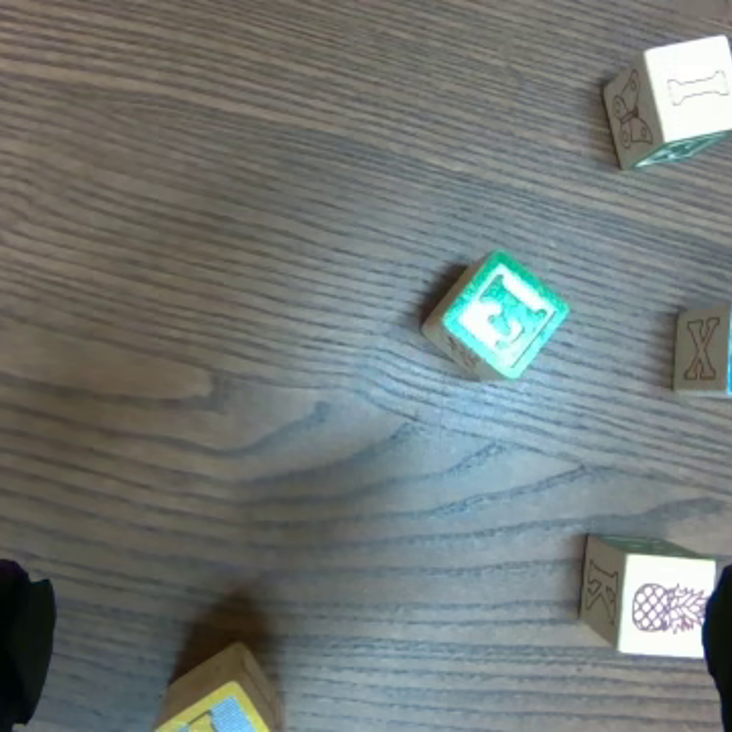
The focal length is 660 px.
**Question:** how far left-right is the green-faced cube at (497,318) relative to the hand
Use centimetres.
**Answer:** 4.4 right

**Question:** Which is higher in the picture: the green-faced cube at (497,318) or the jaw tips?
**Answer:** the green-faced cube at (497,318)

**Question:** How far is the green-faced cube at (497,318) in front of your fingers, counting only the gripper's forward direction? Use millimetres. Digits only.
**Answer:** 118

